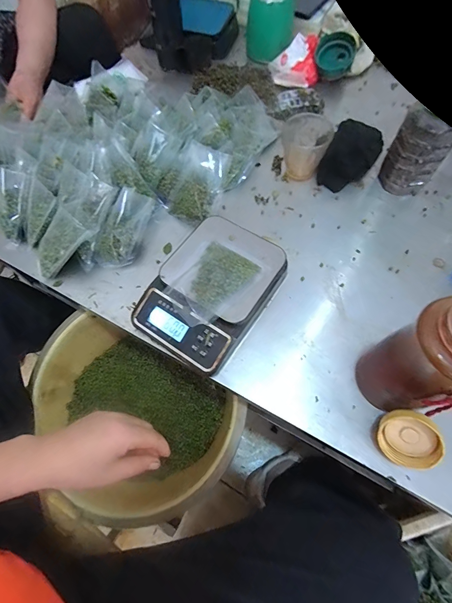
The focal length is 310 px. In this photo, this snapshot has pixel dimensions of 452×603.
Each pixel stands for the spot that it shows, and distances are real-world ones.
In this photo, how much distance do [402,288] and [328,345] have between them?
0.159m

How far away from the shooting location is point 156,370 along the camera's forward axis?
623 millimetres

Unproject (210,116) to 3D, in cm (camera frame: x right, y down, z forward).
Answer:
(-2.7, -32.8, 55.6)

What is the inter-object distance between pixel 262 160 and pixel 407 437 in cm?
52.4

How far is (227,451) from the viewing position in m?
0.482

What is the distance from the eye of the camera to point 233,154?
567 millimetres

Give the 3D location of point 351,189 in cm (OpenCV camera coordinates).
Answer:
(23.2, -20.7, 58.2)

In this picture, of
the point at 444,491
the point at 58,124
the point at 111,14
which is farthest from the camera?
the point at 111,14

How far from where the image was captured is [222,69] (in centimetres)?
72.0

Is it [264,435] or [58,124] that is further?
[264,435]

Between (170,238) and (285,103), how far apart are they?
1.370 ft

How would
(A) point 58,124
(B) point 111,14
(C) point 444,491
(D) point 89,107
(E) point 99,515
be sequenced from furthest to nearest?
(B) point 111,14
(D) point 89,107
(A) point 58,124
(E) point 99,515
(C) point 444,491

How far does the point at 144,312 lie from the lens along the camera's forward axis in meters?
0.459

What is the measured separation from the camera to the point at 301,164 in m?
0.560

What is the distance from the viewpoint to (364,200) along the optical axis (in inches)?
22.37

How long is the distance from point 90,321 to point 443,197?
68.2 centimetres

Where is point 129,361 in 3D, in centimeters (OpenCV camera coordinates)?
(-19.5, 12.0, 63.4)

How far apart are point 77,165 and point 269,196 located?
0.328m

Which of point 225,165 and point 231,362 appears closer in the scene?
point 231,362

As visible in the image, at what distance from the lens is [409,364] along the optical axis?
1.131 feet

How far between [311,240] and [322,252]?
0.092ft

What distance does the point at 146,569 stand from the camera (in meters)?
0.363

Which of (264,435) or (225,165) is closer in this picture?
(225,165)
